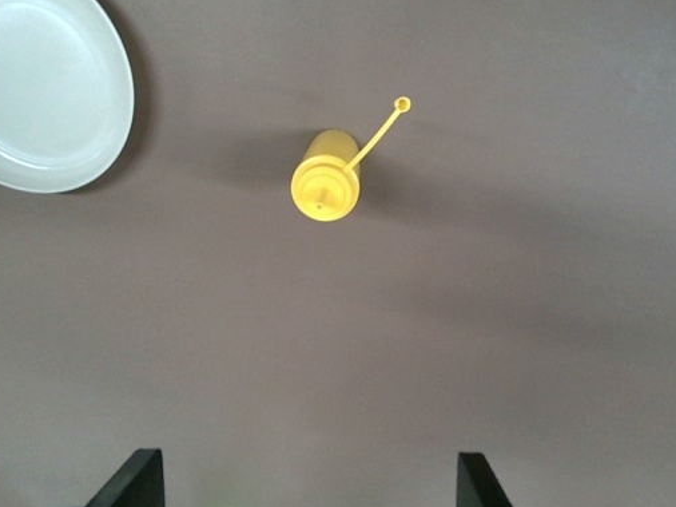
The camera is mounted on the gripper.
Query: how much further does the gripper need to advance to be level with the yellow bottle at (326, 178)
Result: About 19.6 cm
